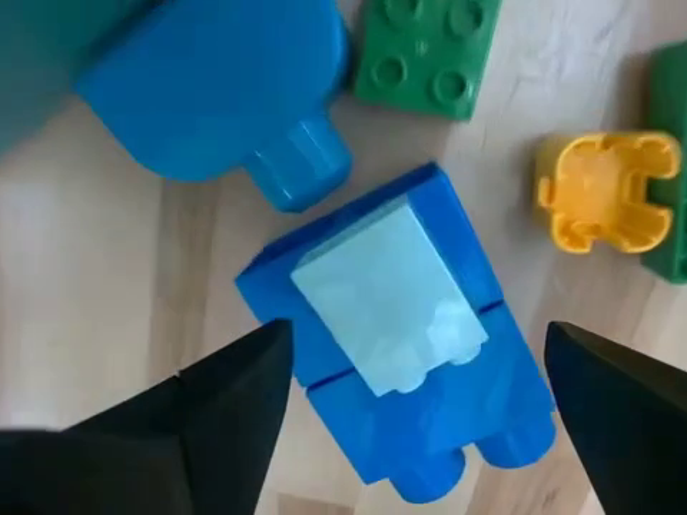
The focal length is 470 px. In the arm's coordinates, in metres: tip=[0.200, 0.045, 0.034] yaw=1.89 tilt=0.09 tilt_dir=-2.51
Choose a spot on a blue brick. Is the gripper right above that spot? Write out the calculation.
Blue brick: pixel (400, 336)
Going straight down, the gripper lands at: (421, 326)
Gap right in the image: about -0.005 m
Gap up in the image: about -0.003 m
Image right, in the arm's axes = (cos(yaw), sin(yaw)) = (cos(1.89), sin(1.89)) = (-0.314, 0.949)
Image up, in the arm's axes = (-sin(yaw), cos(yaw)) = (-0.949, -0.314)
Move = gap right * image right + gap up * image up = -0.005 * (-0.314, 0.949) + (-0.003) * (-0.949, -0.314) = (0.004, -0.004) m
Goal = tip + move = (0.200, 0.045) + (0.004, -0.004) = (0.204, 0.041) m
Distance to move = sqrt(0.004^2 + (-0.004)^2) = 0.006 m
Lined up (within 0.02 m)? 0.006 < 0.02, so yes
